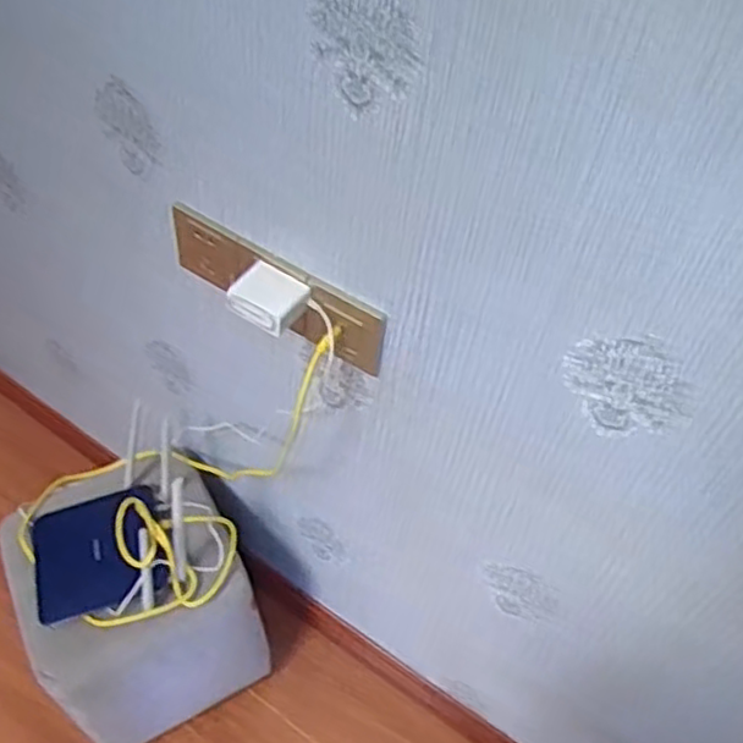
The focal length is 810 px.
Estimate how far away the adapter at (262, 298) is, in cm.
78.3
